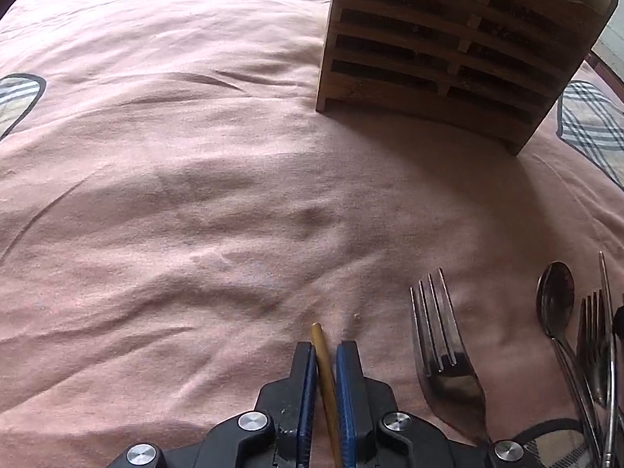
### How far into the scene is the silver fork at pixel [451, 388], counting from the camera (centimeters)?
about 12.5 centimetres

